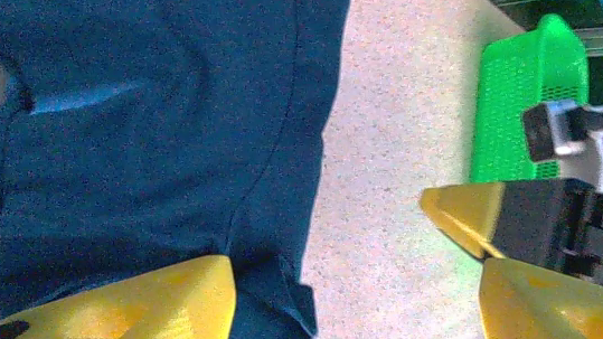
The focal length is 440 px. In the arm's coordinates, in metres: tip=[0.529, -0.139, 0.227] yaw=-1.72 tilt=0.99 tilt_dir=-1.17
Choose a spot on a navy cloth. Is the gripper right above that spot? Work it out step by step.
Navy cloth: at (169, 52)
Going straight down, the gripper lands at: (46, 181)
Error right in the image ≈ 0.064 m
Error up in the image ≈ 0.072 m
Image right, in the arm's axes = (cos(yaw), sin(yaw)) = (cos(-1.72), sin(-1.72)) = (-0.149, -0.989)
Image up, in the arm's axes = (-sin(yaw), cos(yaw)) = (0.989, -0.149)
Move = error right × image right + error up × image up = 0.064 × (-0.149, -0.989) + 0.072 × (0.989, -0.149) = (0.062, -0.074) m
Target = tip + move = (0.529, -0.139) + (0.062, -0.074) = (0.591, -0.213) m
Distance to move = √(0.062² + (-0.074)²) = 0.097 m
Lined up (within 0.02 m)? 0.097 ≥ 0.02, so no
